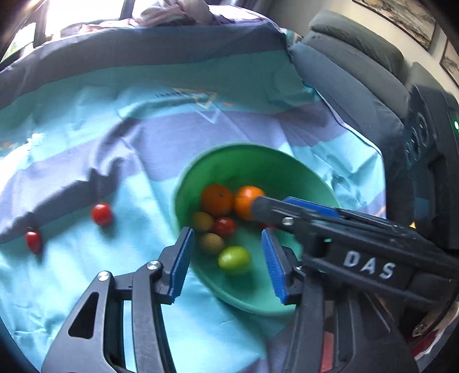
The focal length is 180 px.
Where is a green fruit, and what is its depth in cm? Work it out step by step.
Location: (234, 259)
Edges: (217, 260), (252, 260)
Apparent size = 252 - 217 = 35 px
True size ≈ 3.5 cm
Depth = focal length × true size / apparent size = 180 × 3.5 / 35 = 18.0 cm
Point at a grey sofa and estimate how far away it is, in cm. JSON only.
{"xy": [358, 71], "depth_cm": 51.3}
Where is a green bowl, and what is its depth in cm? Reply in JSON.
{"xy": [258, 163], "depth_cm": 24.4}
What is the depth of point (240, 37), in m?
0.407
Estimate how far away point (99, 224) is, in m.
0.164
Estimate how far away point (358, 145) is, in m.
0.449
